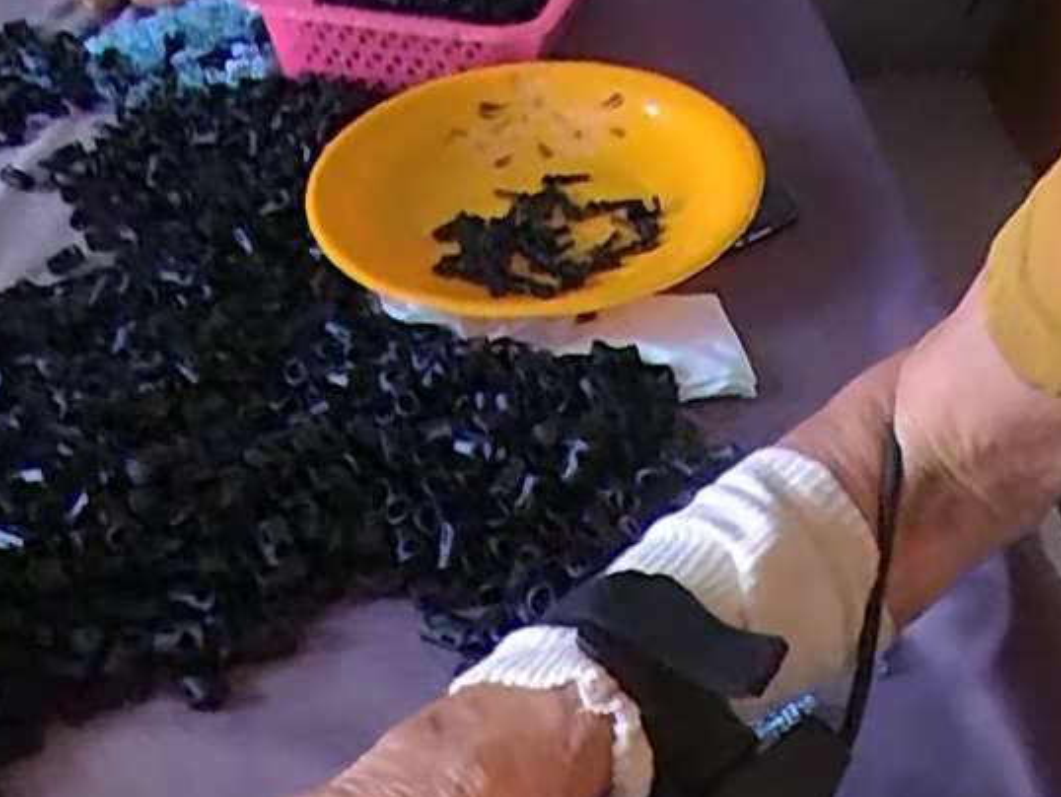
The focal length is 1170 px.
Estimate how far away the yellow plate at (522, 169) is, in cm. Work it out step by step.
Endpoints: (306, 183), (765, 183)
Actual size ≈ 26.1 cm
Size in the image = 765 - 306 = 459 px
Distance = focal length × actual size / size in the image = 1170 × 26.1 / 459 = 66.5 cm
